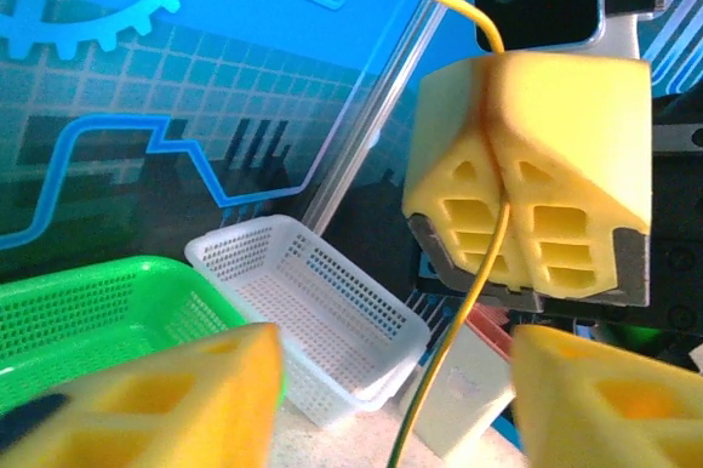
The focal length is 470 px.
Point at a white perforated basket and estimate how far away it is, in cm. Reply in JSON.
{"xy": [354, 343], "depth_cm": 81.3}
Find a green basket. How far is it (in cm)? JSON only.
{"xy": [74, 323], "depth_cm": 54.8}
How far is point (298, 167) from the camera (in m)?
0.848
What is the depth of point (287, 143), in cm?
77.3
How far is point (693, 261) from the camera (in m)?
0.126
